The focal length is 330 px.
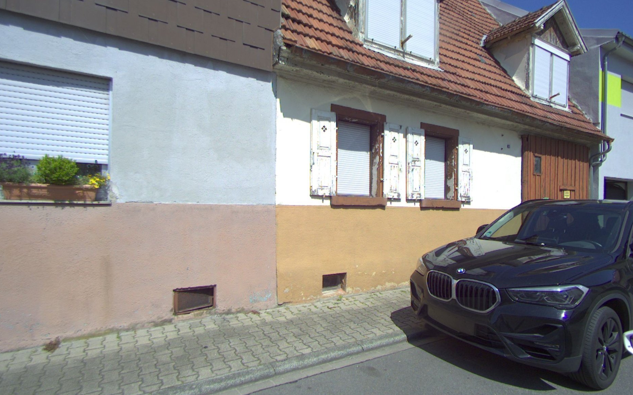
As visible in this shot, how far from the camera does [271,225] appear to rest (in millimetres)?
4579

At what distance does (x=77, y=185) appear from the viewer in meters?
3.45

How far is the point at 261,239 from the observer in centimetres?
452

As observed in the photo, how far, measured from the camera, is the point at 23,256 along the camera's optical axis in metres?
3.21

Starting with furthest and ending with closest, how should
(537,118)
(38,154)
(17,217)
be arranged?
(537,118) > (38,154) > (17,217)

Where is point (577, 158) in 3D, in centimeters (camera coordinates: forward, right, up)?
(915, 709, 101)

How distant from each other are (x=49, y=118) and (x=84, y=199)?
877 millimetres

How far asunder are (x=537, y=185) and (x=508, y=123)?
178cm

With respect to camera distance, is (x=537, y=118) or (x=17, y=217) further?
(x=537, y=118)

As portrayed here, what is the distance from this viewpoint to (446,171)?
670cm

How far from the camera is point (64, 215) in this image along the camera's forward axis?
3418 mm

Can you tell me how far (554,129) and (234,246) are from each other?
323 inches

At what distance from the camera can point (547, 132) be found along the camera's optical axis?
27.4 ft

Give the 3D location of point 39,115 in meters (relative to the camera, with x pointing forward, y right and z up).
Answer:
(3.41, -2.83, 0.80)

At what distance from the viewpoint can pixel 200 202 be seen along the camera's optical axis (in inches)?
163

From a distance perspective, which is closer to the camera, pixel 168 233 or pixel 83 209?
pixel 83 209

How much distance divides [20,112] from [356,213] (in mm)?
4269

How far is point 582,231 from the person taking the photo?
5.13 m

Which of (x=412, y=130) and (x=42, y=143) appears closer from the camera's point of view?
(x=42, y=143)

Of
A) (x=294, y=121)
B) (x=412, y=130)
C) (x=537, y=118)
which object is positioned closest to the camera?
(x=294, y=121)

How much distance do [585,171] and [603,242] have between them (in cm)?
690

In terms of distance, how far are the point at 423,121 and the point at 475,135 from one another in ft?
5.08

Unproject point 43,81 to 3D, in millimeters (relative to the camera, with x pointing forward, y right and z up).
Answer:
(3441, -2803, 1152)
